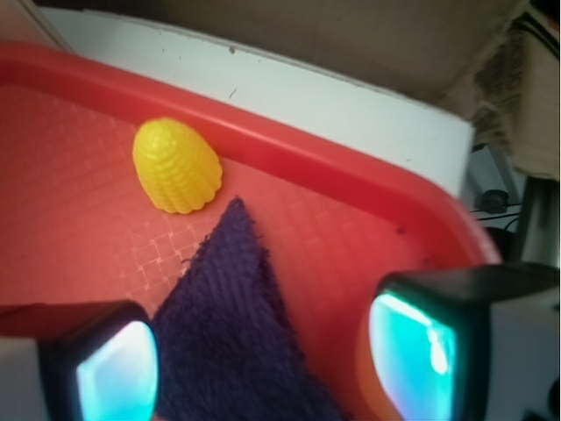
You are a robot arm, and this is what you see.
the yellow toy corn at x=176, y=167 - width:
2.8 centimeters
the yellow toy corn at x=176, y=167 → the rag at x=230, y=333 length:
5.9 centimeters
